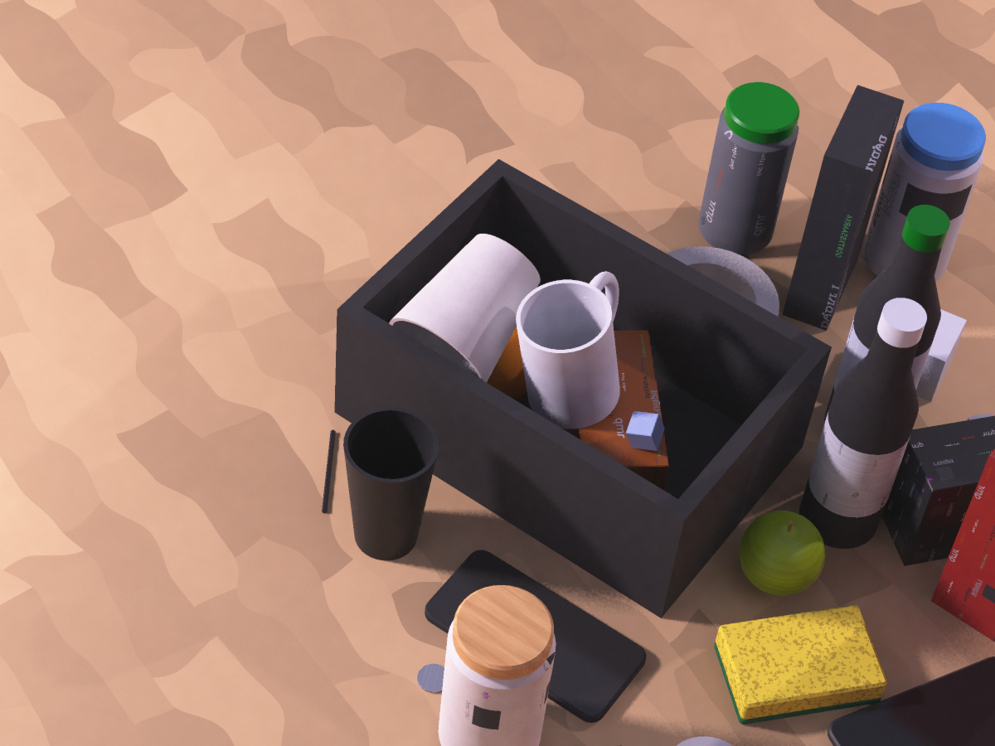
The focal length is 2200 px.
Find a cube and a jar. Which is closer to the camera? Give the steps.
Cube: pixel (645, 430), depth: about 156.4 cm
Jar: pixel (497, 670), depth: about 138.4 cm
Compare the depths: 138.4 < 156.4
Answer: jar
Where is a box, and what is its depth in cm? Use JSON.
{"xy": [842, 205], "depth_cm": 166.5}
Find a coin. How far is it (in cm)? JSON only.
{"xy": [431, 678], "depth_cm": 153.3}
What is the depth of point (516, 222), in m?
1.711
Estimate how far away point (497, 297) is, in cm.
156.4
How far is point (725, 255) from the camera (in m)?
1.781
